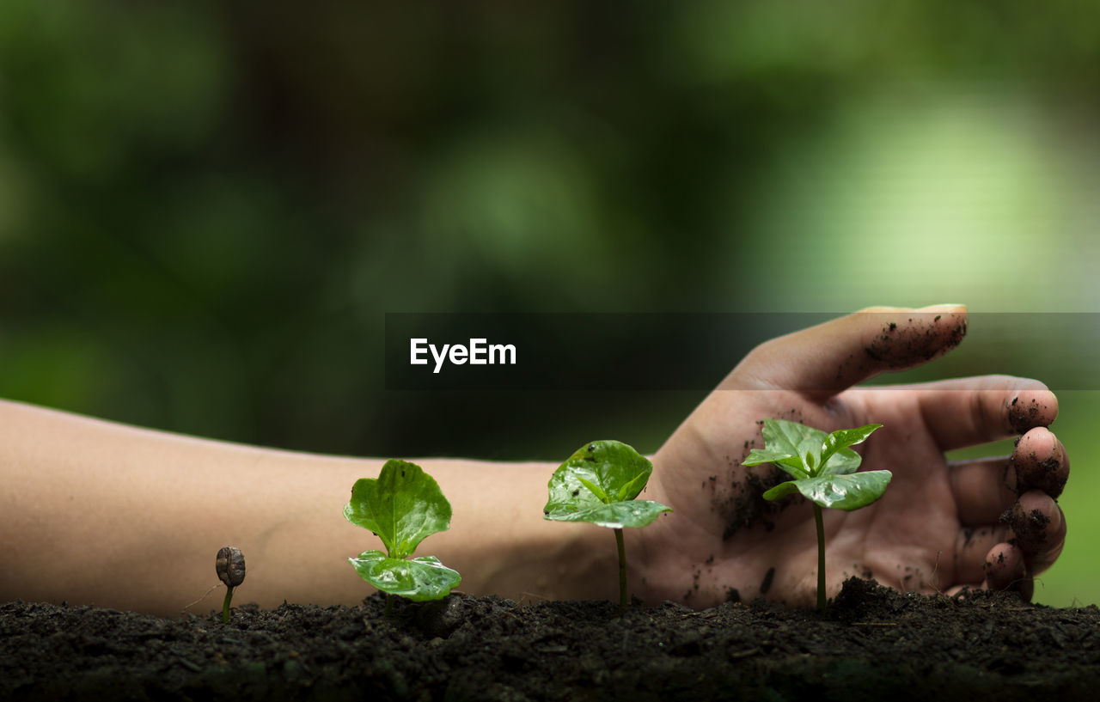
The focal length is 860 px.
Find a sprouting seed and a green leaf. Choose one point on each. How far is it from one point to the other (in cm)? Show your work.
Sprouting seed: pixel (229, 575), depth ≈ 26.5 cm
Green leaf: pixel (836, 490), depth ≈ 25.4 cm
Gap in the image plane ≈ 18.6 cm
Depth gap = 26.5 - 25.4 = 1.1 cm
Straight-line distance = √(gap in the image plane² + depth gap²) = √(18.6² + 1.1²) = 18.6 cm
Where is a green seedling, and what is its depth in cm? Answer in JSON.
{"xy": [821, 473], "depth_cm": 27.7}
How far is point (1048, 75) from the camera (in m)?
0.382
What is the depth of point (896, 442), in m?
0.381
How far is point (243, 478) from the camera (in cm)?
40.8
